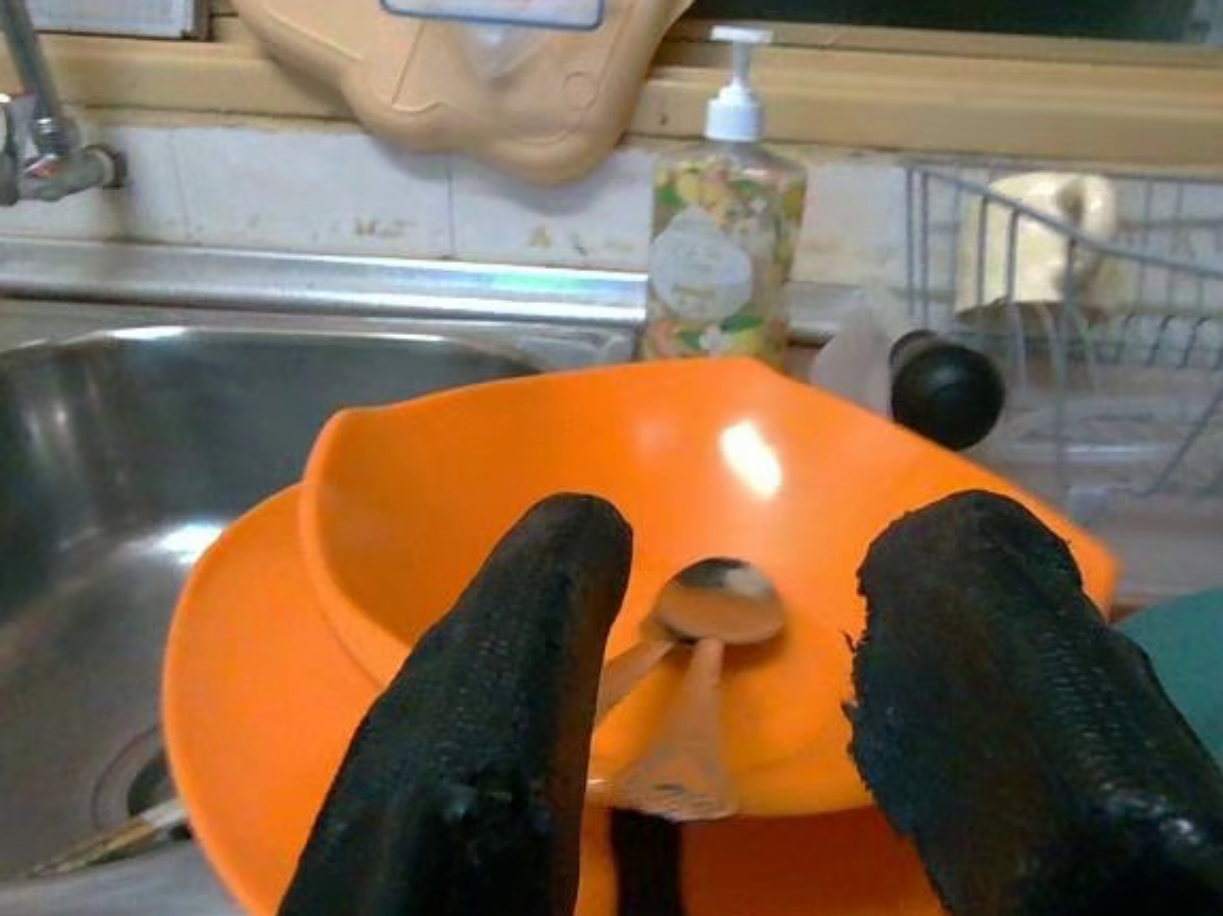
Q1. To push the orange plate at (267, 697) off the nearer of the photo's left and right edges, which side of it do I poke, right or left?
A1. right

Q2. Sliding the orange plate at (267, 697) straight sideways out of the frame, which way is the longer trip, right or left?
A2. right

